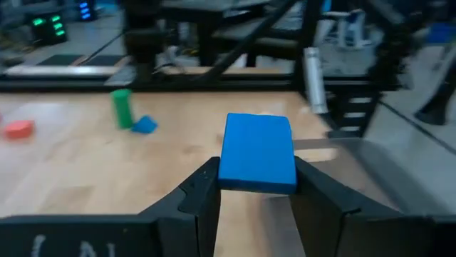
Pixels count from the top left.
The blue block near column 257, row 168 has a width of 29 mm.
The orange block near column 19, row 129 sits 363 mm from the camera.
